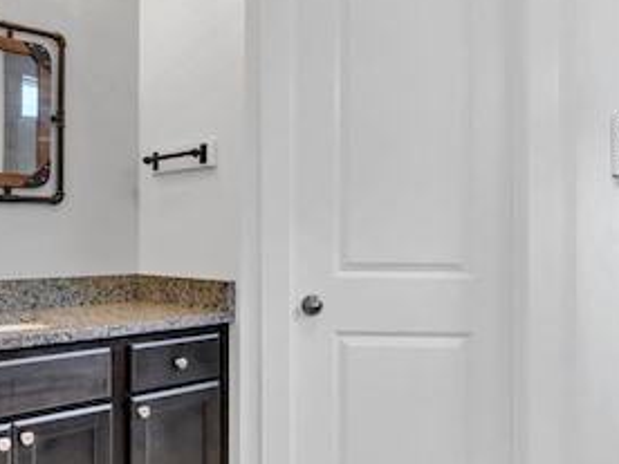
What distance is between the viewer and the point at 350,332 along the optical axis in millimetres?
2103

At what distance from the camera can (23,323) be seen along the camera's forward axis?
1941 mm

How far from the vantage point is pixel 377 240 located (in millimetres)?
2100

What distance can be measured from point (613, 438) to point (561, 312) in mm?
562

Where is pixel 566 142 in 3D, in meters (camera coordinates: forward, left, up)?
(2.04, -0.76, 0.27)

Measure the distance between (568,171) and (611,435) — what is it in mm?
914

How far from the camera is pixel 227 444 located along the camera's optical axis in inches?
81.9

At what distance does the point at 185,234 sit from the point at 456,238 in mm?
902

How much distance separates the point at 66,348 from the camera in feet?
5.64

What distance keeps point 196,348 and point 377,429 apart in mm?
626

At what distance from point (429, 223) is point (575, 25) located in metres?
0.72

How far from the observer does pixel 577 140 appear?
6.73 ft

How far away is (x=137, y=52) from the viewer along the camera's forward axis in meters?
2.48

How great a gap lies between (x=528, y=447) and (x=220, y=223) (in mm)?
1162

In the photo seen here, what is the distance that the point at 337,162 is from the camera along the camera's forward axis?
210 cm

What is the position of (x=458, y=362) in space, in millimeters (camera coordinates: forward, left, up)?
(2111, -460, -407)

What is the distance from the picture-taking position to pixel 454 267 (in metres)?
2.11

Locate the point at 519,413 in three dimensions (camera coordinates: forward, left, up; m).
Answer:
(2.07, -0.63, -0.55)
